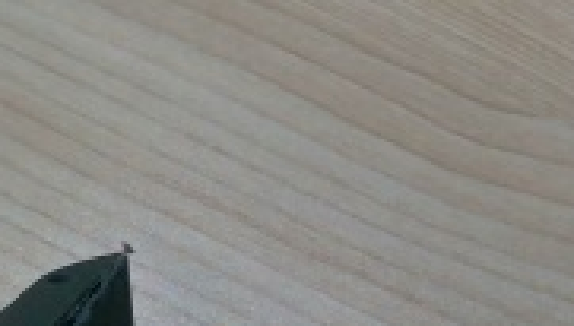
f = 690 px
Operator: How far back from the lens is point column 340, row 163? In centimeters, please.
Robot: approximately 13.2 cm
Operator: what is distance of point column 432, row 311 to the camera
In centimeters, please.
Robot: approximately 11.5 cm
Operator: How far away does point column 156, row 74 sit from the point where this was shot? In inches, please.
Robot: approximately 5.6 in
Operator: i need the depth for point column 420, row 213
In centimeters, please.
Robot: approximately 12.6 cm
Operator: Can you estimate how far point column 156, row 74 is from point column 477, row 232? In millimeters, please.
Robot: approximately 70 mm
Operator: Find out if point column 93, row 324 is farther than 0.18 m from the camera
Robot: no
